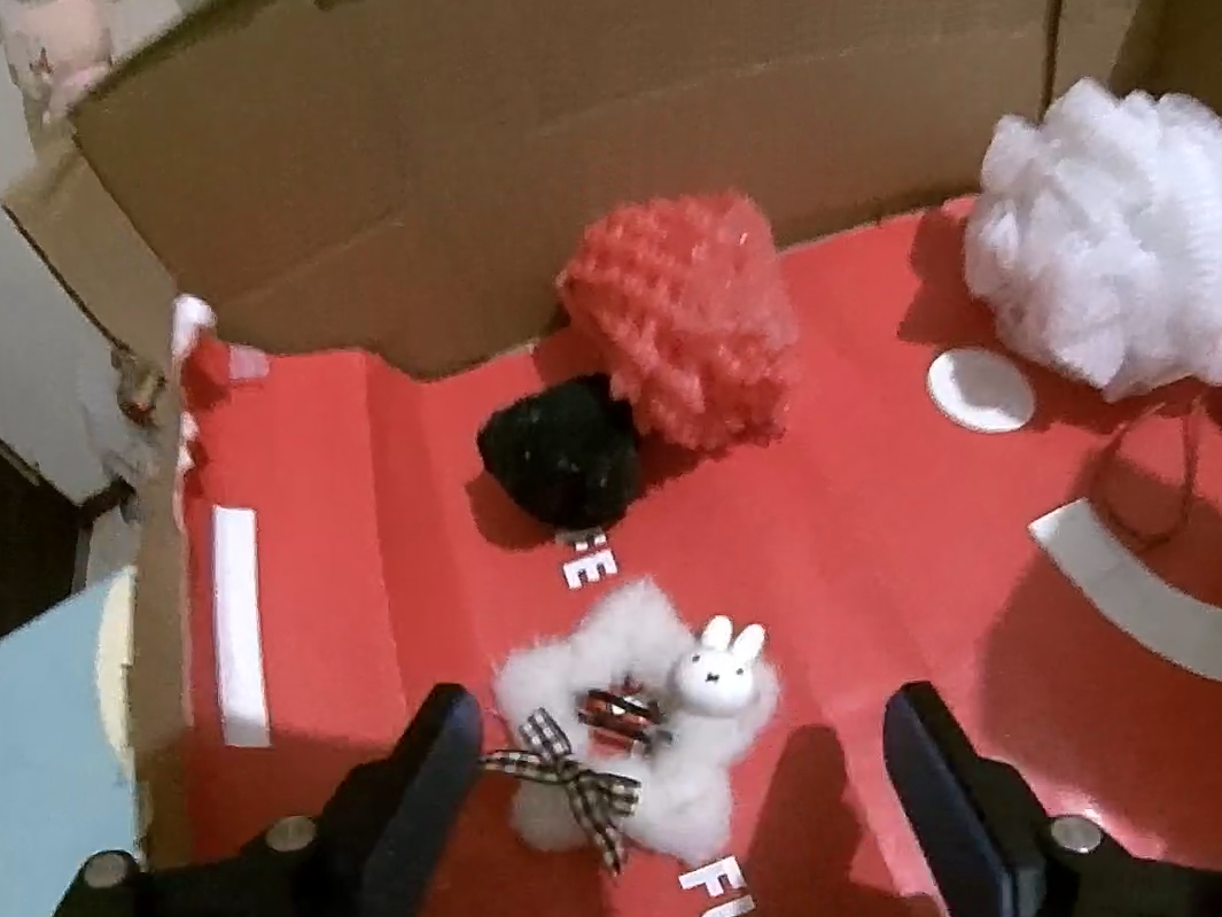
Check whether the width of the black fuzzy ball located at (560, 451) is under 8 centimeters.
yes
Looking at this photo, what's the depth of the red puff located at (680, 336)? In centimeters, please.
The red puff located at (680, 336) appears at a camera distance of 14.4 centimeters.
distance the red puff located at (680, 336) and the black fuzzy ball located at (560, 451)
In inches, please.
From the red puff located at (680, 336) to the black fuzzy ball located at (560, 451) it is 1.4 inches.
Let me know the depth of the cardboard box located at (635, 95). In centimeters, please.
In this image, the depth of the cardboard box located at (635, 95) is roughly 15.9 centimeters.
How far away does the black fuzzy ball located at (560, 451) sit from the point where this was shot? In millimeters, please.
Relative to the camera, the black fuzzy ball located at (560, 451) sits at a depth of 149 millimeters.
